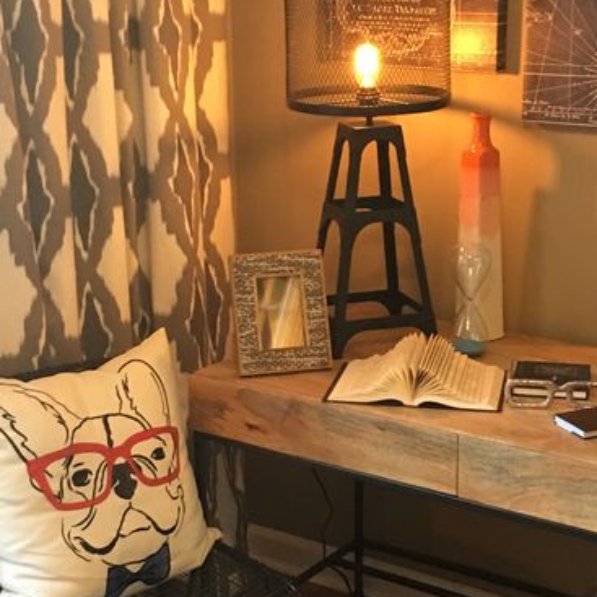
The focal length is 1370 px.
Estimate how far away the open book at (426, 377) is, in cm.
248.4
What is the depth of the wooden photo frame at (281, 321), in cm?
262.7
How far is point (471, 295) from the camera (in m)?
2.670
